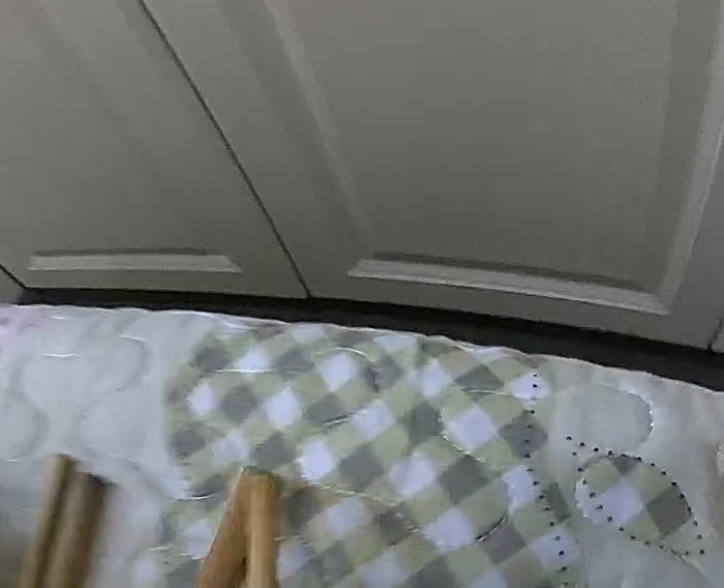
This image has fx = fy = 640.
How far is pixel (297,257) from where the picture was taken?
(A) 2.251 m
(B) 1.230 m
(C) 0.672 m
(C) 0.672 m
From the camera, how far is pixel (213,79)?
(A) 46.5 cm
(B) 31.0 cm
(A) 46.5 cm
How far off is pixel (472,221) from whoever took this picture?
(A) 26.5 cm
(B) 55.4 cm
(B) 55.4 cm
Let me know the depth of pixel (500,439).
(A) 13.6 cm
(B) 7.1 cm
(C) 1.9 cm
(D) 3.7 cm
(A) 13.6 cm
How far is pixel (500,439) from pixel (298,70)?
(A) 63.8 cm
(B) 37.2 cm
(B) 37.2 cm
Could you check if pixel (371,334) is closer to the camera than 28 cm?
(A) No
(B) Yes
(B) Yes
